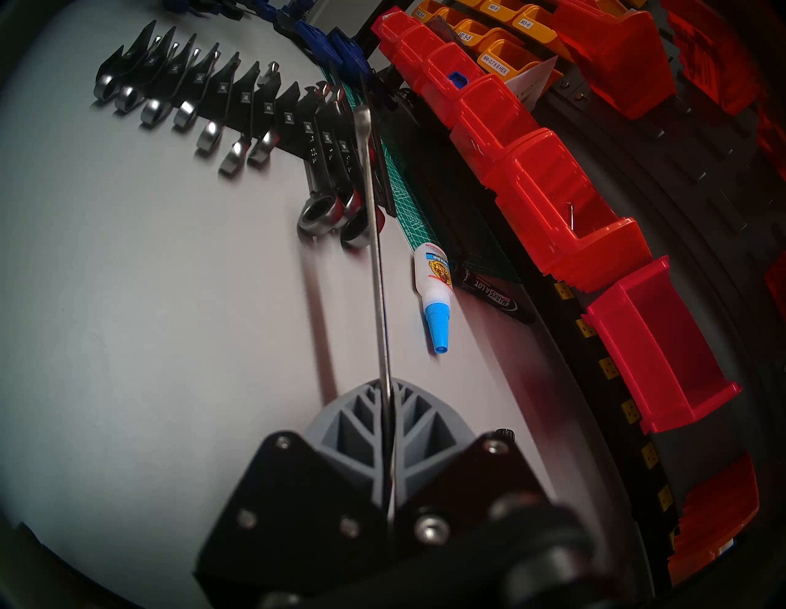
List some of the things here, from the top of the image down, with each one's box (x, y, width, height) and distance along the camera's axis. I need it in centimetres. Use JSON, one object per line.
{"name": "yellow plastic bin", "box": [412, 0, 33, 23], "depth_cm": 53.0}
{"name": "yellow plastic bin", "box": [511, 5, 62, 58], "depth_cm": 33.3}
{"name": "red plastic bin", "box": [371, 7, 49, 53], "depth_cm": 42.5}
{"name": "yellow plastic bin", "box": [434, 7, 33, 23], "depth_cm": 48.6}
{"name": "yellow plastic bin", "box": [455, 18, 35, 30], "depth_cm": 44.4}
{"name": "red plastic bin", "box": [389, 24, 58, 70], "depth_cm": 38.1}
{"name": "yellow plastic bin", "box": [477, 40, 86, 51], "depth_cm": 40.1}
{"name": "red plastic bin", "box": [421, 43, 64, 86], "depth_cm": 30.6}
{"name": "green cutting mat", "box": [322, 69, 199, 214], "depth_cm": 32.6}
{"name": "red plastic bin", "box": [450, 75, 89, 112], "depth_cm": 30.3}
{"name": "red plastic bin", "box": [487, 129, 165, 163], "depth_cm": 19.4}
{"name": "white glue bottle", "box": [414, 242, 39, 112], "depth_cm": 23.7}

